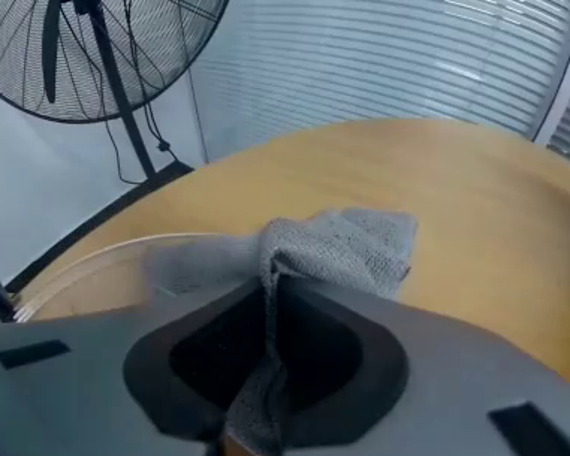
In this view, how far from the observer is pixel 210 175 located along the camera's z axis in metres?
0.189

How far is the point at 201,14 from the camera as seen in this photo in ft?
0.988

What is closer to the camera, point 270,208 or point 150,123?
point 270,208

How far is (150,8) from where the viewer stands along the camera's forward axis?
291 millimetres

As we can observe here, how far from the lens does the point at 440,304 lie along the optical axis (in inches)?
5.11

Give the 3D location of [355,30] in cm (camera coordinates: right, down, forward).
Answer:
(16.7, -42.2, 36.5)

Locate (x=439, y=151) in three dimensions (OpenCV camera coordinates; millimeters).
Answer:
(181, -79, 226)

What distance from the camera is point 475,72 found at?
1.008 feet

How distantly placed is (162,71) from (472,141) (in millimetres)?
608

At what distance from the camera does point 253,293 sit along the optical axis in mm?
98

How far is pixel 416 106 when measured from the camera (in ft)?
1.398

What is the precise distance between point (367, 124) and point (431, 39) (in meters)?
0.310

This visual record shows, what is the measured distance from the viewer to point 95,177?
2.167 feet

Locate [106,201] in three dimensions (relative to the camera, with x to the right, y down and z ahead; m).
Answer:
(-0.702, -0.070, 0.751)

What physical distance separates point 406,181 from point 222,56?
0.703 m

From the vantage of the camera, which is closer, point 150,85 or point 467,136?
point 467,136

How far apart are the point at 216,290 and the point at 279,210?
0.288ft

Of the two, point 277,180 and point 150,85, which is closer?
point 277,180

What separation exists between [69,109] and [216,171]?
554 mm

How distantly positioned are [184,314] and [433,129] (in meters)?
0.338

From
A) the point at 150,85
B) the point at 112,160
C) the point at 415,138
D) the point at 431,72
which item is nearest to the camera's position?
the point at 415,138

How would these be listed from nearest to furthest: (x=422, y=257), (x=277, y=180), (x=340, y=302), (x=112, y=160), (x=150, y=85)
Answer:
1. (x=340, y=302)
2. (x=422, y=257)
3. (x=277, y=180)
4. (x=150, y=85)
5. (x=112, y=160)

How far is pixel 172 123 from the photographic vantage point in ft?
2.507
